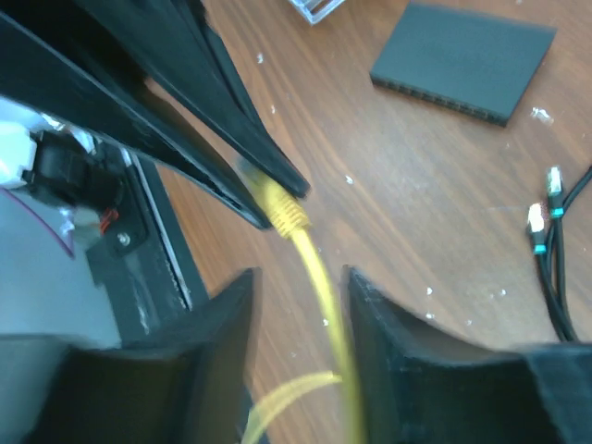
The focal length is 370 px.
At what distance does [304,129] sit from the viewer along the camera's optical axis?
0.47m

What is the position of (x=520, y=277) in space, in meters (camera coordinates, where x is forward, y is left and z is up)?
(0.346, -0.208, -0.047)

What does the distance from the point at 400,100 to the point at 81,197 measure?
42.6cm

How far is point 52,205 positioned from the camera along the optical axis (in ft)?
1.53

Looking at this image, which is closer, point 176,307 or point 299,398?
point 299,398

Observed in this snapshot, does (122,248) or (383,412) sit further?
(122,248)

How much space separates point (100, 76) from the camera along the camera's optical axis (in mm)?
94

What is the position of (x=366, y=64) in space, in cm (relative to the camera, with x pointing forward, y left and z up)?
(45.4, -8.0, 20.5)

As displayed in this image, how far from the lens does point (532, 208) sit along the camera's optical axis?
348 mm

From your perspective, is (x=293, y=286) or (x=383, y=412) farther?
(x=293, y=286)

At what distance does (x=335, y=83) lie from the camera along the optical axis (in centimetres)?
46.5

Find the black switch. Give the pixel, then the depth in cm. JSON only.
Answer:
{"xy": [462, 60], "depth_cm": 38.6}

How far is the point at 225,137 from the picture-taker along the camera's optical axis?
0.380 ft

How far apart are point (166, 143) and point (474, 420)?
10.7cm

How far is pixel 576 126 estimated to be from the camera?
1.165ft

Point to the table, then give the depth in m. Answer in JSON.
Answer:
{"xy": [416, 204], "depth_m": 0.396}

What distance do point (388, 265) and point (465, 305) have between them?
8.5 cm

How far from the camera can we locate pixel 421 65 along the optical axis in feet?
1.32

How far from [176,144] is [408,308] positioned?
1.054 feet
